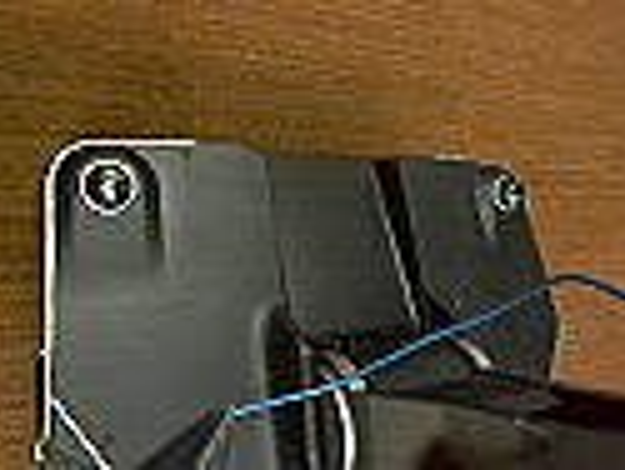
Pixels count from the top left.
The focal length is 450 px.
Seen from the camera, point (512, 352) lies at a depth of 615 mm.
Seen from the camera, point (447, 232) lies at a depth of 617 mm.
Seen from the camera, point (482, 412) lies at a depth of 292 mm.
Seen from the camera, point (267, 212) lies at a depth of 510 mm.
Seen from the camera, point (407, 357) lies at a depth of 442 mm.
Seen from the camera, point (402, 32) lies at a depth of 959 mm.
